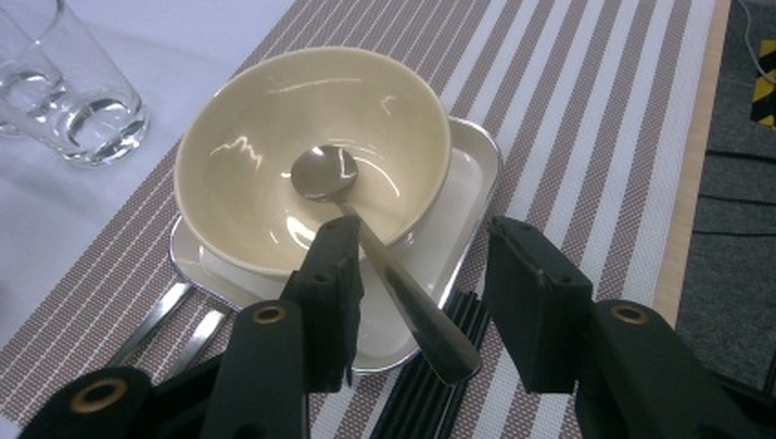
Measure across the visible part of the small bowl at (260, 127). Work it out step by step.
Actual span: about 12.0 cm
Edges: (176, 196), (448, 117)
Span in pixels = sqrt((448 - 176)^2 + (196 - 117)^2) = 283 px
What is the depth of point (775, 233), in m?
0.87
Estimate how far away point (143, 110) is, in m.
0.27
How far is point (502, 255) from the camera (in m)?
0.09
